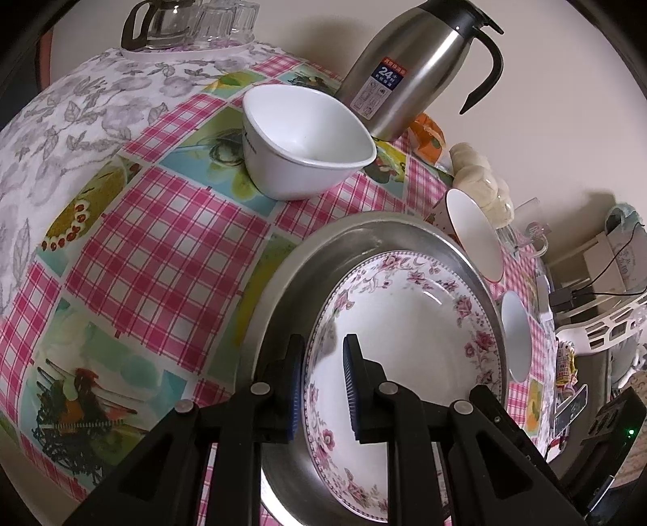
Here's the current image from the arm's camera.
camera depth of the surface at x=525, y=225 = 36.2 cm.
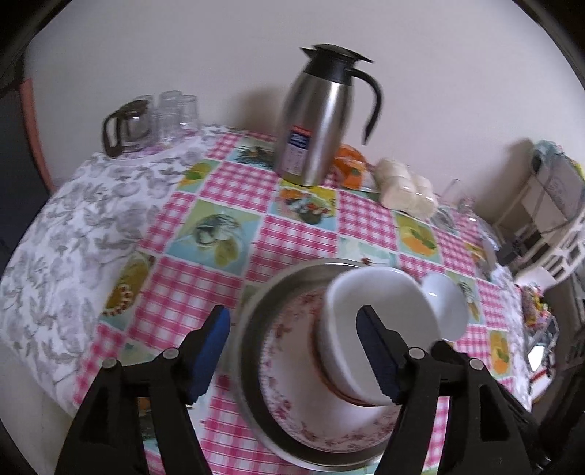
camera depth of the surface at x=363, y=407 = 18.4 cm.
